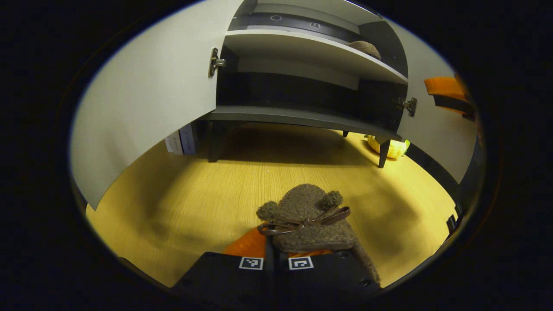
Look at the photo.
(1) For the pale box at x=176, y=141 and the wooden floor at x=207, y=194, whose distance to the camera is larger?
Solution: the pale box
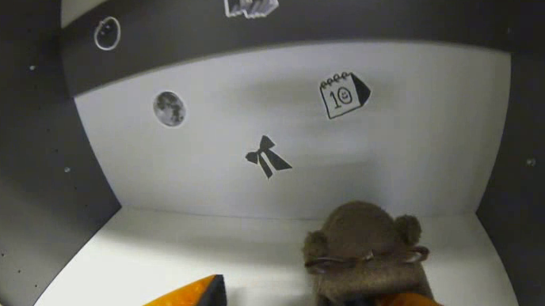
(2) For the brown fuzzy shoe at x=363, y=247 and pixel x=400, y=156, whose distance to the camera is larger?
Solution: pixel x=400, y=156
